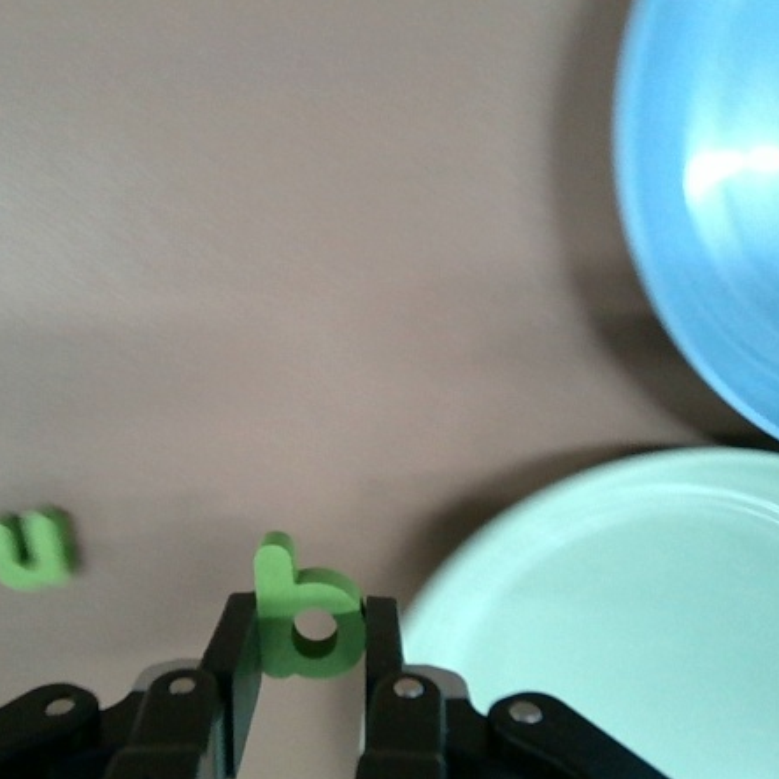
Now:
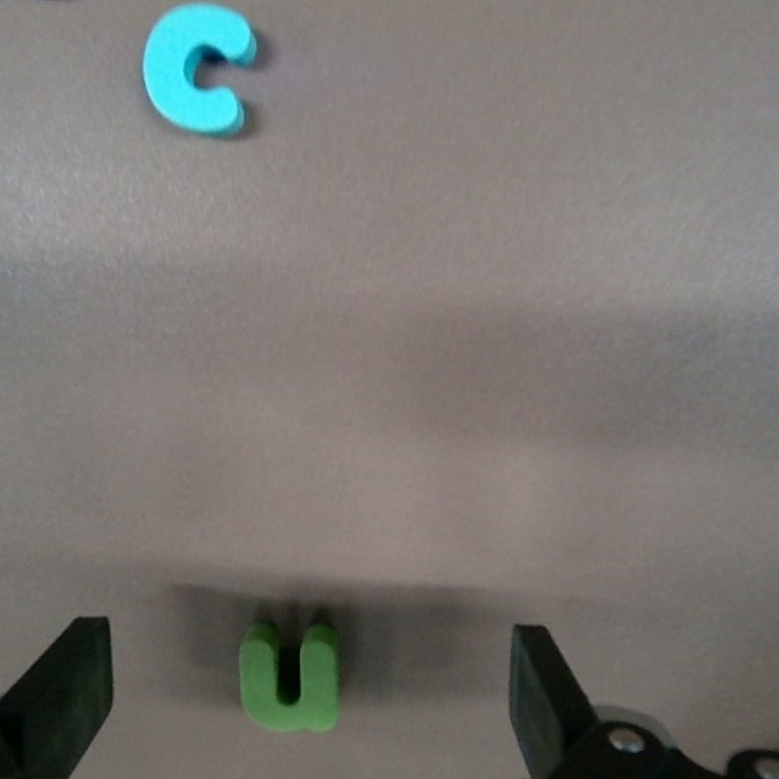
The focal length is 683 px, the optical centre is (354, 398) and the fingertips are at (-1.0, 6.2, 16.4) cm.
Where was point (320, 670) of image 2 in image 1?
[47, 537]
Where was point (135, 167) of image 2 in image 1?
out of view
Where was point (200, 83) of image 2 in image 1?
out of view
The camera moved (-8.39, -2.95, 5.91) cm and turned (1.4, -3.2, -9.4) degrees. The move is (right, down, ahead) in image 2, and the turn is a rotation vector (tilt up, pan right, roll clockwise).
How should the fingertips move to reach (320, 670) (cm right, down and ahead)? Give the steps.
In image 1: (47, 537)
Lens distortion: small
Corrected for the turn = (47, 537) rotated by (-1.4, 3.2, 9.4) degrees = (71, 503)
Shift in x = 71 - 320 = -249 px
Pixels from centre = 71 - 354 = -283 px
Depth = (focal length * move right - pixels from centre * move ahead) / shift = (683 * (-8.39) - (-283) * 5.91) / (-249) = (-5730.37 - (-1672.53)) / (-249) = -4057.84 / (-249) = 16.3 cm
Right of the camera = (x - centre x) * depth / focal length = (320 - 354) * 16.3 / 683 = -0.8 cm
Down from the camera = (y - centre y) * depth / focal length = (670 - 398) * 16.3 / 683 = 6.5 cm
From the fingertips = (right, down, depth) - fingertips = (-0.8, 6.5, 16.3) - (-1.0, 6.2, 16.4) = (0.2, 0.3, -0.1) cm
Would the fingertips close on that exact spot? yes
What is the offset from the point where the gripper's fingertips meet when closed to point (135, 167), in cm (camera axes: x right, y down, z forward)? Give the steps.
In image 1: out of view, so can't triangulate
Estimated depth: about 15.2 cm
Right of the camera = (x - centre x) * depth / focal length = (135 - 354) * 15.2 / 683 = -4.9 cm
Down from the camera = (y - centre y) * depth / focal length = (167 - 398) * 15.2 / 683 = -5.1 cm
From the fingertips = (right, down, depth) - fingertips = (-4.9, -5.1, 15.2) - (-1.0, 6.2, 16.4) = (-3.9, -11.3, -1.2) cm
Would the fingertips close on that exact spot? no
